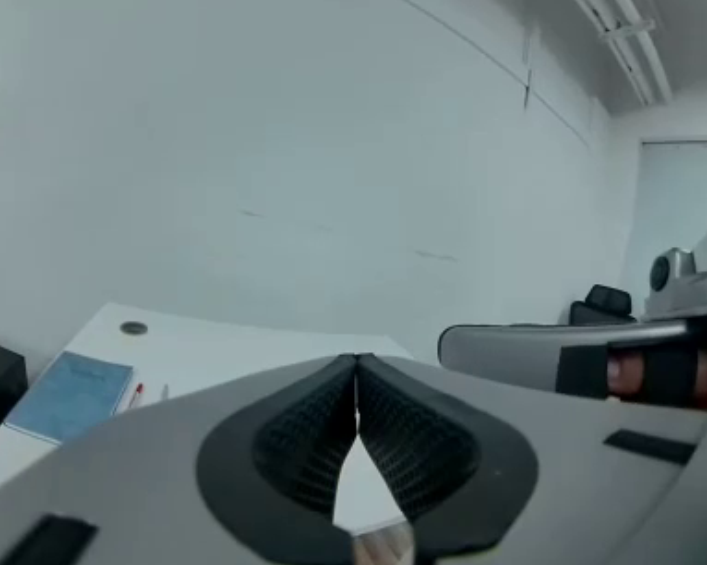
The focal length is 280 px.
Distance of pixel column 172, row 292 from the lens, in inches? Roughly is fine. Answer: Somewhere near 35 inches.
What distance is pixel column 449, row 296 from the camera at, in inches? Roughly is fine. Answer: 54 inches.
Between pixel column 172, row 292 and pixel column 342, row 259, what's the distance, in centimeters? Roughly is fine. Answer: Around 64 centimeters.
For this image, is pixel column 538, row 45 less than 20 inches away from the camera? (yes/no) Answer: no
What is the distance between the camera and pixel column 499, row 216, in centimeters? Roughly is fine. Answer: 138 centimeters or so.
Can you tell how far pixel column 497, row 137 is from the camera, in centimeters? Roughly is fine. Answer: Looks like 123 centimeters.
